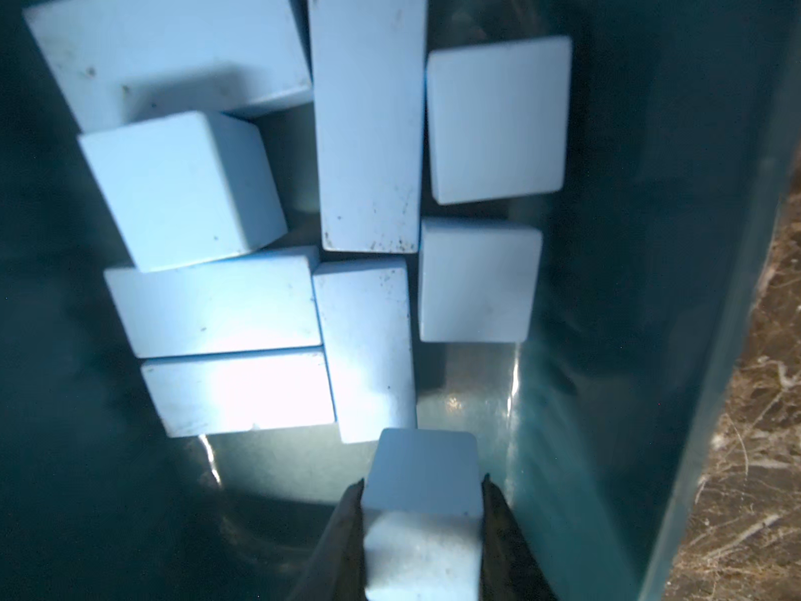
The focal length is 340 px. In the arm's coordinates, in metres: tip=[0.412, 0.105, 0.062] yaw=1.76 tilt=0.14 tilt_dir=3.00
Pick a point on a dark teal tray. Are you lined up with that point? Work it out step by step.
Dark teal tray: pixel (668, 261)
Spot straight below the gripper: (418, 501)
Error right in the image ≈ 0.048 m
Error up in the image ≈ 0.065 m
Image right, in the arm's axes = (cos(yaw), sin(yaw)) = (cos(1.76), sin(1.76)) = (-0.188, 0.982)
Image up, in the arm's axes = (-sin(yaw), cos(yaw)) = (-0.982, -0.188)
Move = error right · image right + error up · image up = 0.048 · (-0.188, 0.982) + 0.065 · (-0.982, -0.188) = (-0.073, 0.035) m
Target = tip + move = (0.412, 0.105) + (-0.073, 0.035) = (0.339, 0.140) m
Distance to move = √((-0.073)² + 0.035²) = 0.081 m
Lined up (within 0.02 m)? 0.081 ≥ 0.02, so no
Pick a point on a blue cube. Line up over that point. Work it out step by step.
Blue cube: pixel (422, 468)
Spot straight below the gripper: (418, 501)
Error right in the image ≈ 0.001 m
Error up in the image ≈ 0.011 m
Image right, in the arm's axes = (cos(yaw), sin(yaw)) = (cos(1.76), sin(1.76)) = (-0.188, 0.982)
Image up, in the arm's axes = (-sin(yaw), cos(yaw)) = (-0.982, -0.188)
Move = error right · image right + error up · image up = 0.001 · (-0.188, 0.982) + 0.011 · (-0.982, -0.188) = (-0.011, -0.001) m
Target = tip + move = (0.412, 0.105) + (-0.011, -0.001) = (0.401, 0.104) m
Distance to move = √((-0.011)² + (-0.001)²) = 0.011 m
Lined up already (within 0.02 m)? 0.011 < 0.02, so yes
